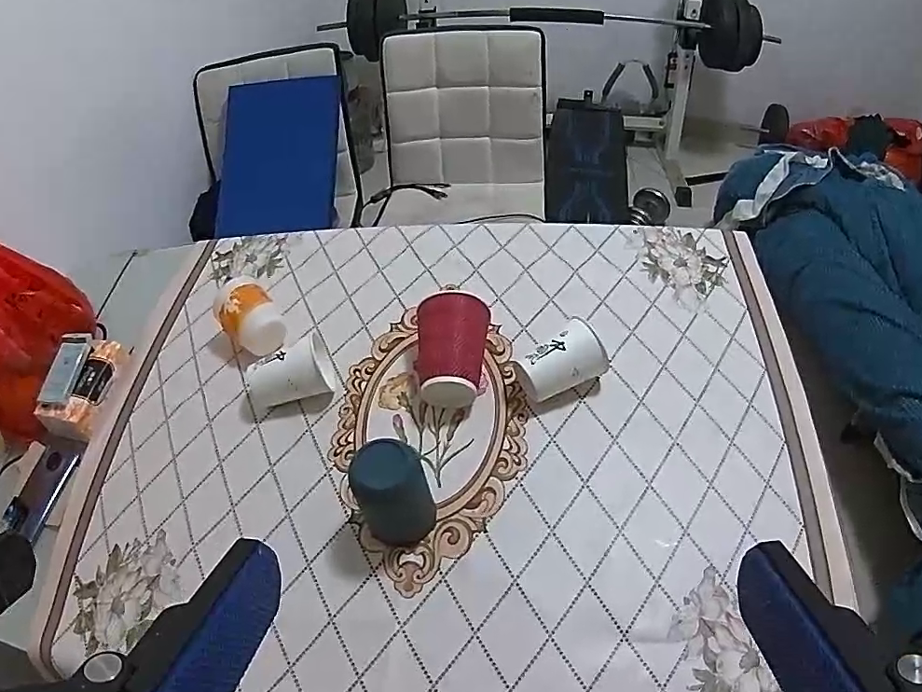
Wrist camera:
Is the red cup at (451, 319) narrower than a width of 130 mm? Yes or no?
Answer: Yes
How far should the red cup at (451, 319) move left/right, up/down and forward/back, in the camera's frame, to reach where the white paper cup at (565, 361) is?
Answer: Right 125 mm; down 47 mm; back 14 mm
